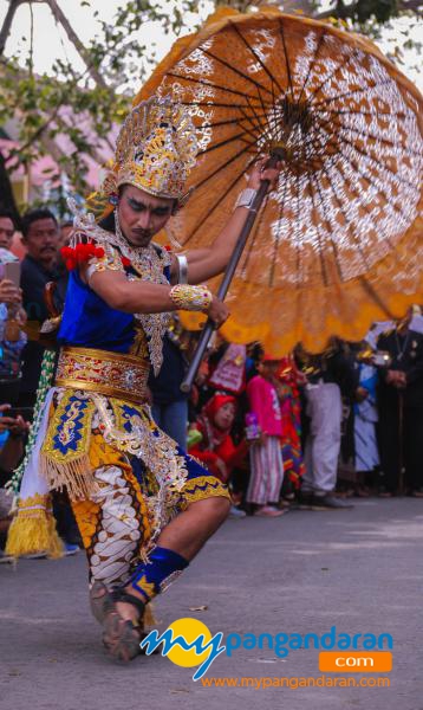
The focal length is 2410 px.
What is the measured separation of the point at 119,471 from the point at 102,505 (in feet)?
0.51

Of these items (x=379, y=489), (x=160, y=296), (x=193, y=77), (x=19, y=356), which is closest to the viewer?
(x=160, y=296)

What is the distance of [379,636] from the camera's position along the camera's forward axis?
978cm

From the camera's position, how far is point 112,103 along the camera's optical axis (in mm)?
28648

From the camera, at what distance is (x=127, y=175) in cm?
947

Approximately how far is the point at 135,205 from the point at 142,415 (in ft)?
2.79

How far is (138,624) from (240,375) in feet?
36.9

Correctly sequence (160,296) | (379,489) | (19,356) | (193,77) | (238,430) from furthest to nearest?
(379,489), (238,430), (19,356), (193,77), (160,296)

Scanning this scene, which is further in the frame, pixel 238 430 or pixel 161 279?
pixel 238 430

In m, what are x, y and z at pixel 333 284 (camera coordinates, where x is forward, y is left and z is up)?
(11.32, -0.57, 0.33)

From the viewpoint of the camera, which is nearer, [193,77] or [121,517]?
[121,517]

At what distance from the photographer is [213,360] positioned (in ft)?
67.1

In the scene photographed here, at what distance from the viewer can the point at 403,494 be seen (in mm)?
24745

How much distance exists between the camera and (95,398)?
30.9 ft

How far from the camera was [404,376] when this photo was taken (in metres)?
24.3

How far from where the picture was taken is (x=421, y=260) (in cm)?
1117

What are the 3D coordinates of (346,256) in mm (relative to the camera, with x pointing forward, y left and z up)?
(11324, -636, 463)

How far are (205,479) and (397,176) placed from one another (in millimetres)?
2318

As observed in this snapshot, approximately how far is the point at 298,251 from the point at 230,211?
0.37 metres

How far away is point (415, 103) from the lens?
10.6 meters

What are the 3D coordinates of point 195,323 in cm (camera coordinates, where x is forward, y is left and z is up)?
(1128, 7, 15)

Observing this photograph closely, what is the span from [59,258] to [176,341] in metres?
1.66
